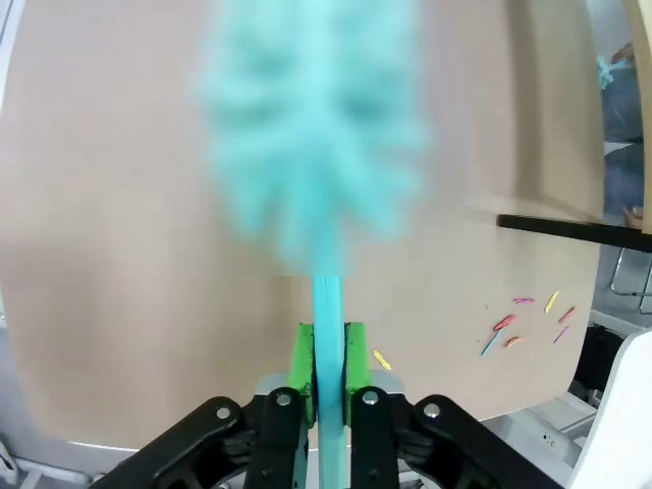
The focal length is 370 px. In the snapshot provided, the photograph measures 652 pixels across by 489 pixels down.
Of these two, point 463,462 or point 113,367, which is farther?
point 113,367

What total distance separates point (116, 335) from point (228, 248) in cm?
11.3

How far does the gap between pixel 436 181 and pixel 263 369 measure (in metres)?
0.204

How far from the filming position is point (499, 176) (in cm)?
30.2

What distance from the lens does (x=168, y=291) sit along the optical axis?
0.826ft

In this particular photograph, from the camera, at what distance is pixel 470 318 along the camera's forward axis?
1.033 feet

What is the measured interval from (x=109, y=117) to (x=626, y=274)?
2.204 metres

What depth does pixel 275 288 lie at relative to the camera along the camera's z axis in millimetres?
270

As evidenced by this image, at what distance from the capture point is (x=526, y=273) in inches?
12.76

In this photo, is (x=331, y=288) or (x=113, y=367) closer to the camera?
(x=331, y=288)

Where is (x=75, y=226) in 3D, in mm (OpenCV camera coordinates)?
(-184, -19, 228)

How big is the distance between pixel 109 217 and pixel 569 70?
468 mm

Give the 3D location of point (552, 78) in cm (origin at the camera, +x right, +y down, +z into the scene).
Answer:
(23.7, -18.2, 30.4)

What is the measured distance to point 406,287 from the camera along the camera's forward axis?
29.5cm

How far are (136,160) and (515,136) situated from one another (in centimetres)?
32.2

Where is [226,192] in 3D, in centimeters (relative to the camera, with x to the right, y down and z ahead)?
(-7.0, -4.3, 25.2)

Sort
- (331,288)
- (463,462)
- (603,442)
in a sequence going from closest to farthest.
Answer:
(463,462)
(331,288)
(603,442)

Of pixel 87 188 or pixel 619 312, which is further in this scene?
pixel 619 312

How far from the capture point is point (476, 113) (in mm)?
288

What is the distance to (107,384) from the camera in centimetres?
24.9

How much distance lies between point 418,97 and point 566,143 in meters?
0.185

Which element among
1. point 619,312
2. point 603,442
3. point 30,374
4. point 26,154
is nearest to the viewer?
point 26,154

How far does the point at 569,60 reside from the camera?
308 millimetres
